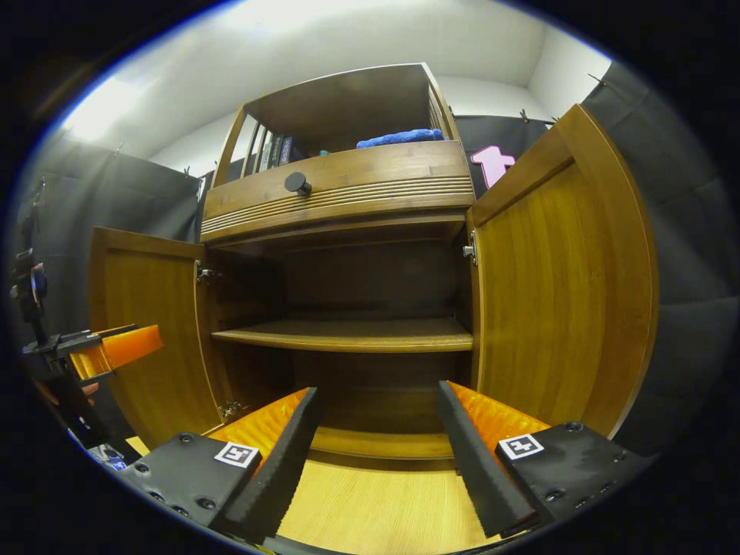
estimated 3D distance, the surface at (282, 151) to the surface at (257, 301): 0.545 m
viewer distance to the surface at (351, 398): 0.697 m
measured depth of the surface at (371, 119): 0.686 m
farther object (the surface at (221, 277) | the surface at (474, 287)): The surface at (221, 277)
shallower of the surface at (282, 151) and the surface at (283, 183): The surface at (283, 183)
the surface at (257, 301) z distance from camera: 0.667 m
